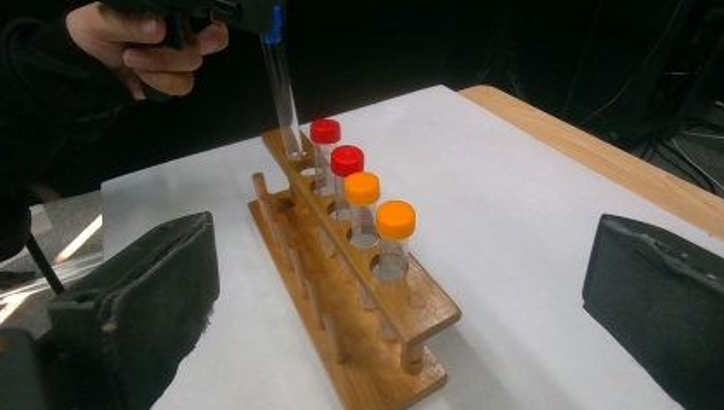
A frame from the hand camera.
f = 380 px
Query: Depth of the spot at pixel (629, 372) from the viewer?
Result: approximately 0.252 meters
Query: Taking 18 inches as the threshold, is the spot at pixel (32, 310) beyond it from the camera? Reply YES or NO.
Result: YES
